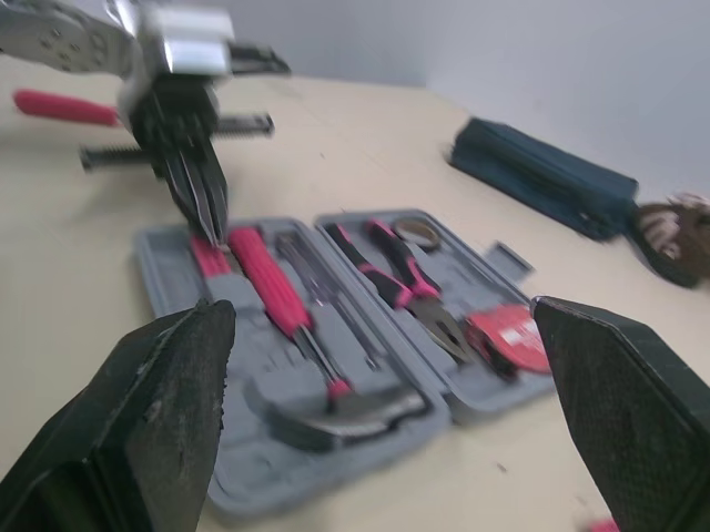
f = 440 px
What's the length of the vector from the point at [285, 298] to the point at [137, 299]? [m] My estimate is 0.085m.
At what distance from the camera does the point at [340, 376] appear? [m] 0.227m from the camera.
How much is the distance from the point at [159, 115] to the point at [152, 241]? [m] Somewhere around 0.079m.
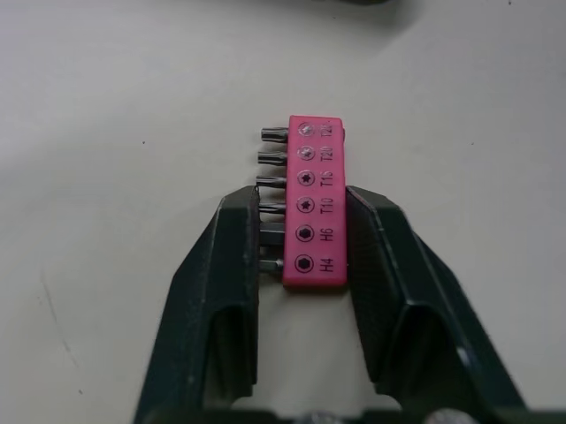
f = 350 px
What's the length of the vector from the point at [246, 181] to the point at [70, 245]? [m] My estimate is 0.052m.
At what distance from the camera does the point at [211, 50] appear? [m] 0.115m from the camera.
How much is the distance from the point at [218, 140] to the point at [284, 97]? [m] Somewhere around 0.024m.
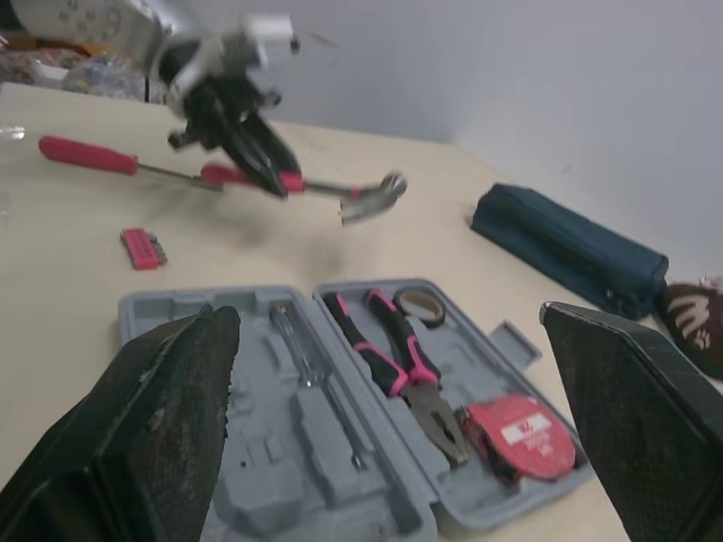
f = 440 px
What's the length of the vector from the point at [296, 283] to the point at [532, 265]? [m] My estimate is 0.312m.
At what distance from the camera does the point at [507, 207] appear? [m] 0.550m from the camera.
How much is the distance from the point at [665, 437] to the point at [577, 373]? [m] Somewhere around 0.025m.
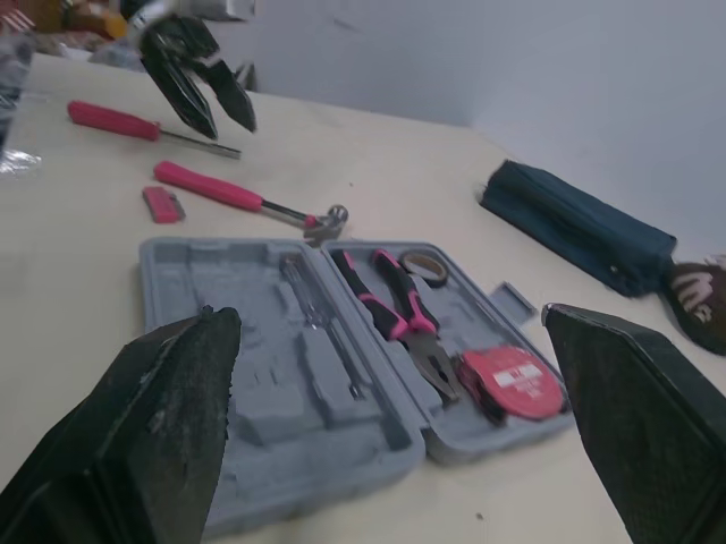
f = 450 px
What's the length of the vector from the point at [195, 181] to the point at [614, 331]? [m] My estimate is 0.388m.
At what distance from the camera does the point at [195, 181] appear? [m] 0.398m from the camera.
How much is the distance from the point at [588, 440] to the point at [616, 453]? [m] Somewhere around 0.010m.
